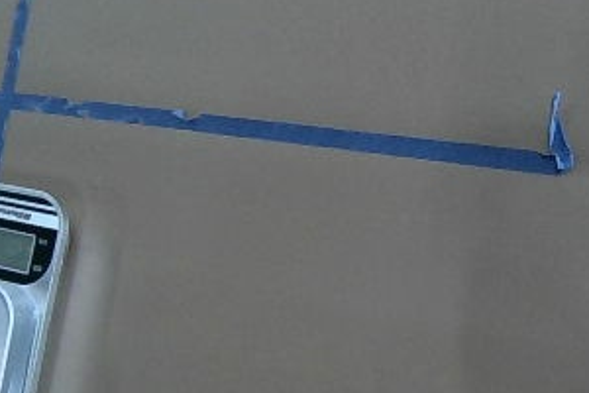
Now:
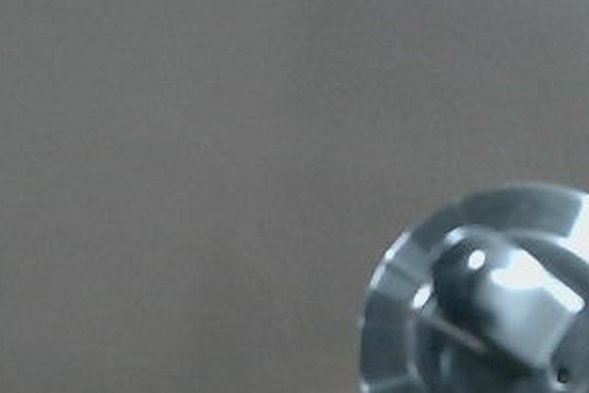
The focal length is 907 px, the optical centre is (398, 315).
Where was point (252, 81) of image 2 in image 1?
[369, 256]
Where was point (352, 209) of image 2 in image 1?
[440, 357]
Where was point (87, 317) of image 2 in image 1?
out of view
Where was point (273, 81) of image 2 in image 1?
[385, 256]
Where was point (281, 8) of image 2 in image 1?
[391, 200]
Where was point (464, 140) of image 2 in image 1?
[524, 307]
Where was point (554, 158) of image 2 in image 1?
out of view
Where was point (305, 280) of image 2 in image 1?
out of view
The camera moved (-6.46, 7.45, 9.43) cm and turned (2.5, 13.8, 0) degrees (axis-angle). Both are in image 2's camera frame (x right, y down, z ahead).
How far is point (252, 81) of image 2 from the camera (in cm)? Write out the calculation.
In image 1: (369, 256)
Lens distortion: small
Without the rotation = (369, 256) rotated by (-2.5, -13.8, 0) degrees = (144, 294)
Shift in y = 294 − 81 = 213 px
Pixels from centre = 294 − 315 = -21 px
Depth = (focal length × move down − pixels from centre × move ahead) ÷ shift = (907 × 7.45 − (-21) × 9.43) ÷ 213 = (6757.15 − (-198.03)) ÷ 213 = 6955.18 ÷ 213 = 32.7 cm
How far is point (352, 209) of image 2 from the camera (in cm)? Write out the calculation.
In image 1: (440, 357)
Lens distortion: small
Without the rotation = (440, 357) rotated by (-2.5, -13.8, 0) degrees = (219, 398)
Shift in y = 398 − 209 = 189 px
Pixels from centre = 398 − 315 = 83 px
Depth = (focal length × move down − pixels from centre × move ahead) ÷ shift = (907 × 7.45 − 83 × 9.43) ÷ 189 = (6757.15 − 782.69) ÷ 189 = 5974.46 ÷ 189 = 31.6 cm
